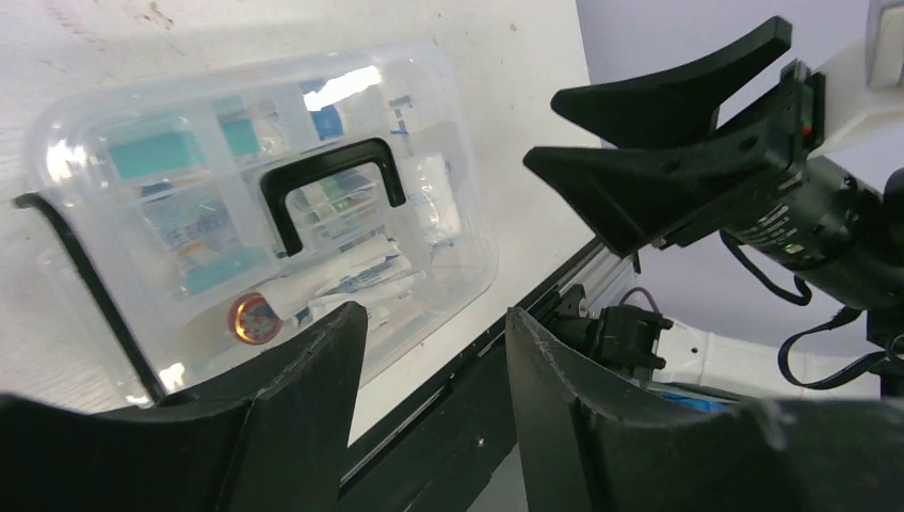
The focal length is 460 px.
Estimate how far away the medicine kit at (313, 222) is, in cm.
39.5
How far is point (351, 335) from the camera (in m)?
0.131
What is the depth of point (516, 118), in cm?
57.4
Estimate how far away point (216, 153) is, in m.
0.317
